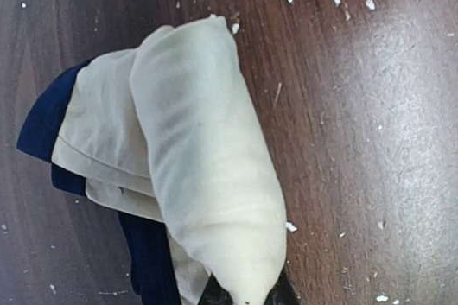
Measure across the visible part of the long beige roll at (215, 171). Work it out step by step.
Actual size ≈ 3.4 cm
Edge pixels: (154, 191), (269, 155)
Size in the image = √((269 - 154)² + (191 - 155)²) = 121 px
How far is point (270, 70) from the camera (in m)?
0.10
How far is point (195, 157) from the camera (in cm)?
7.2
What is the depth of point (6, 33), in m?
0.13
